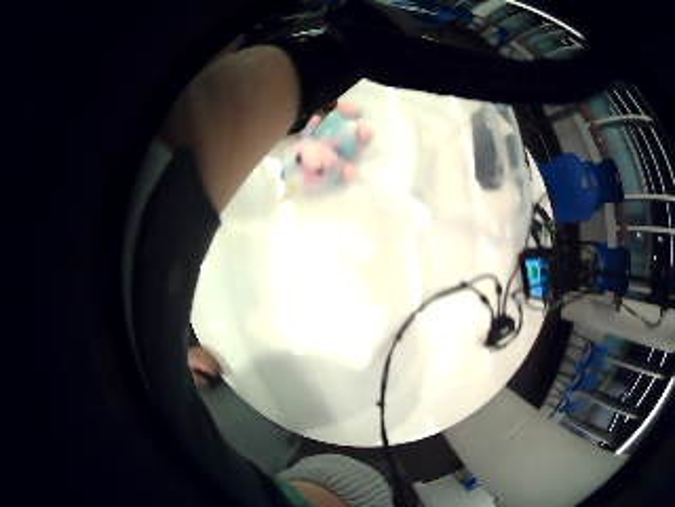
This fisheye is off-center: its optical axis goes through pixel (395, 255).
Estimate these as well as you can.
Q: Looking at this photo, what's the depth of the spot at (507, 330)?
A: 298 mm
